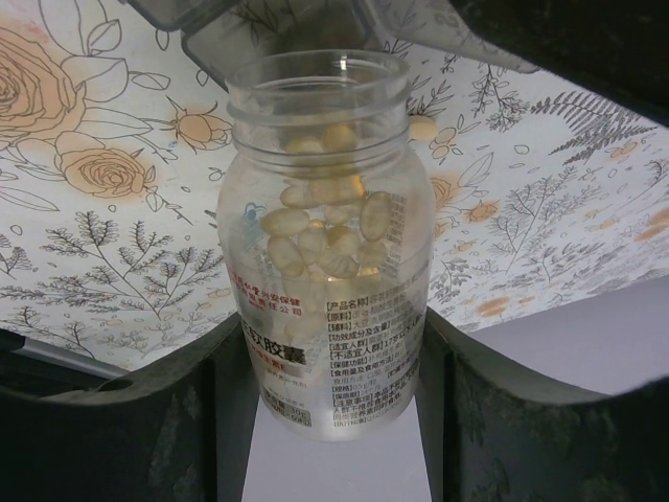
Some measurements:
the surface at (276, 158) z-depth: 7.2 cm
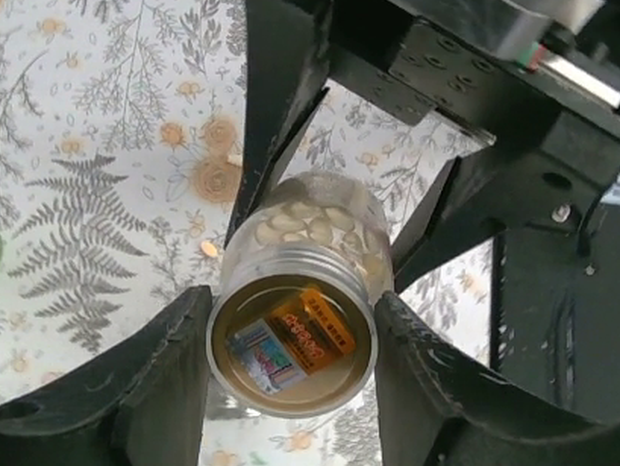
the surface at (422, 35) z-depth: 14.5 cm
